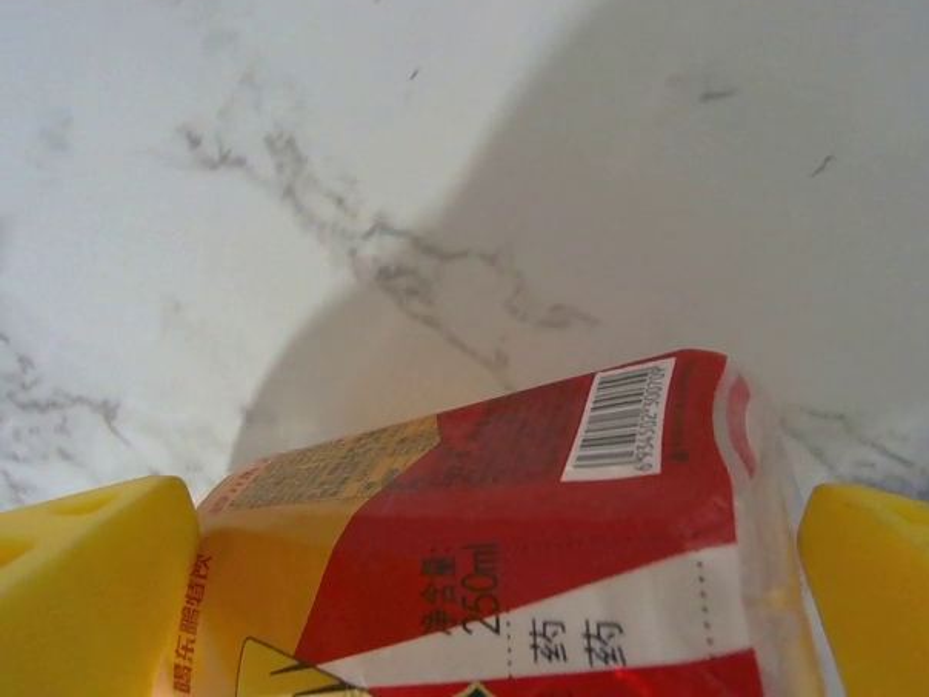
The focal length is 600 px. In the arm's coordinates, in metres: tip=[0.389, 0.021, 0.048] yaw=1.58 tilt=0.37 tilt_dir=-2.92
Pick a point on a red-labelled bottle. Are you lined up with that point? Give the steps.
Red-labelled bottle: at (523, 543)
Spot straight below the gripper: (496, 512)
Gap right in the picture ≈ 0.005 m
Gap up in the picture ≈ 0.010 m (as if seen from straight overhead; perspective puts the point's pixel below the landing spot)
Picture right, in the arm's axes = (cos(yaw), sin(yaw)) = (cos(1.58), sin(1.58)) = (-0.009, 1.000)
Picture up, in the arm's axes = (-sin(yaw), cos(yaw)) = (-1.000, -0.009)
Move = gap right × picture right + gap up × picture up = 0.005 × (-0.009, 1.000) + 0.010 × (-1.000, -0.009) = (-0.010, 0.005) m
New position = tip + move = (0.389, 0.021) + (-0.010, 0.005) = (0.379, 0.026) m
Length of the move = √((-0.010)² + 0.005²) = 0.011 m
Lined up (within 0.02 m)? 0.011 < 0.02, so yes
